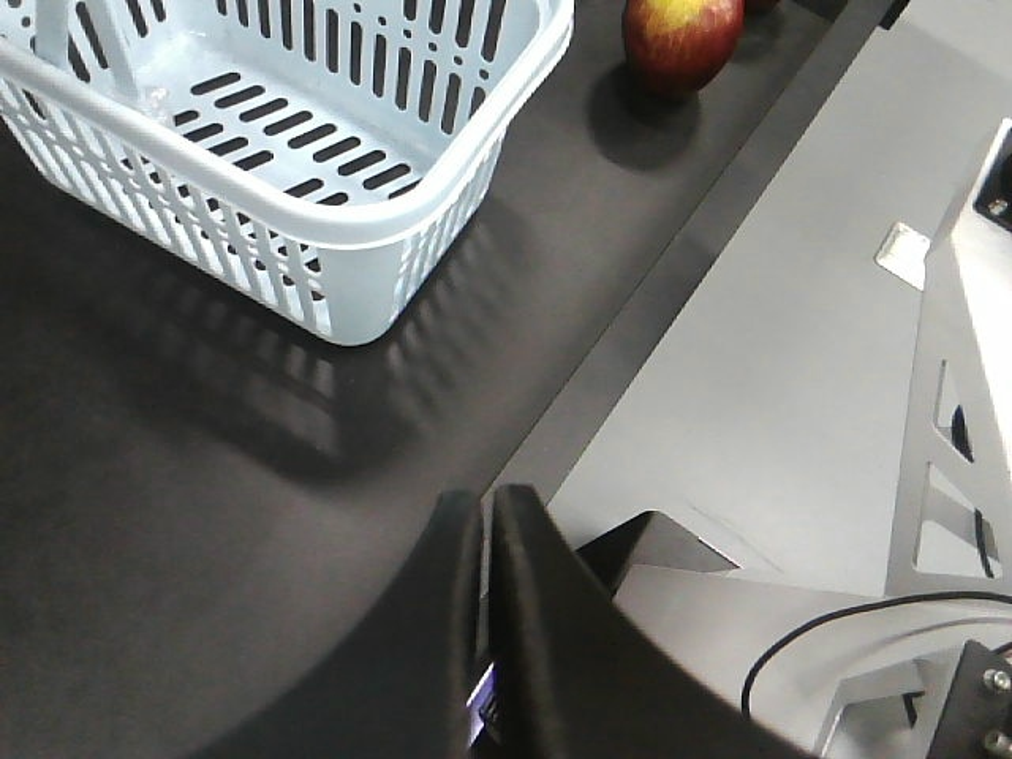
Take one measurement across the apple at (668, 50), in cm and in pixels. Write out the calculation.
Real size ≈ 6.8 cm
Endpoints: (625, 50), (734, 50)
Apparent size = 734 − 625 = 109 px
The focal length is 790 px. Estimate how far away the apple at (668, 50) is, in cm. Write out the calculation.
Distance = focal length × real size ÷ apparent size = 790 × 6.8 ÷ 109 = 49.3 cm
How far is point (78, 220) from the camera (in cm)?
43.4
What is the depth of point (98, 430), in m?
0.379
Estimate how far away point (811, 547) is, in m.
1.163
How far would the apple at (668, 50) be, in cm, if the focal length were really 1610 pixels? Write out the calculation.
Distance = focal length × real size ÷ apparent size = 1610 × 6.8 ÷ 109 = 100.4 cm
